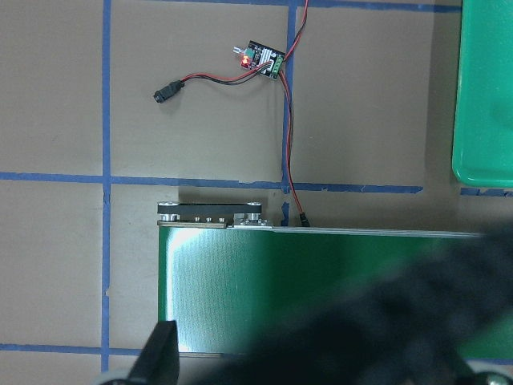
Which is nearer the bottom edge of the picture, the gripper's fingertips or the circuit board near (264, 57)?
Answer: the gripper's fingertips
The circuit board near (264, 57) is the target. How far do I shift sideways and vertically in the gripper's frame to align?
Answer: 0.7 centimeters to the left and 19.6 centimeters up
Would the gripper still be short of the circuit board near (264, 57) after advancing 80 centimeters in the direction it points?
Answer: no
